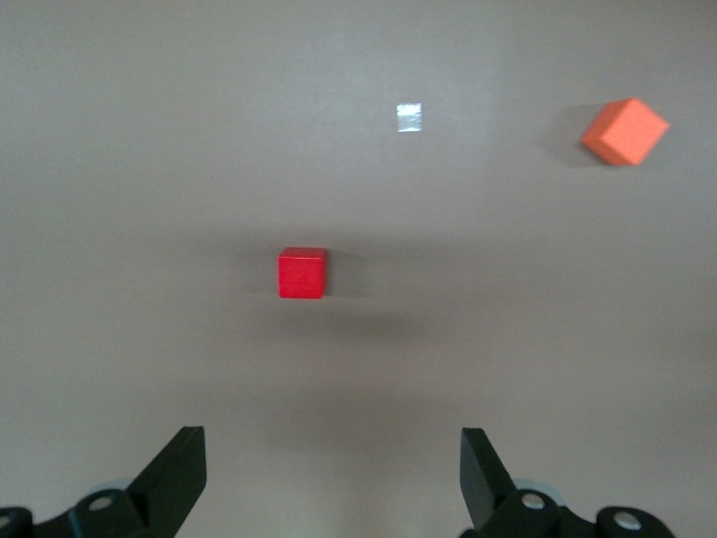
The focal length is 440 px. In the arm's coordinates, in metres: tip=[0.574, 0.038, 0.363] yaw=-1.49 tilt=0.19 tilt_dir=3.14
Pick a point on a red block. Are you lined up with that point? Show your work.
Red block: at (303, 263)
Spot straight below the gripper: (357, 241)
Gap right in the image ≈ -0.059 m
Gap up in the image ≈ -0.012 m
Image right, in the arm's axes = (cos(yaw), sin(yaw)) = (cos(-1.49), sin(-1.49)) = (0.081, -0.997)
Image up, in the arm's axes = (-sin(yaw), cos(yaw)) = (0.997, 0.081)
Move = gap right × image right + gap up × image up = -0.059 × (0.081, -0.997) + (-0.012) × (0.997, 0.081) = (-0.017, 0.058) m
New position = tip + move = (0.574, 0.038) + (-0.017, 0.058) = (0.557, 0.096) m
Distance to move = √((-0.017)² + 0.058²) = 0.060 m
Lined up (within 0.02 m)? 0.060 ≥ 0.02, so no
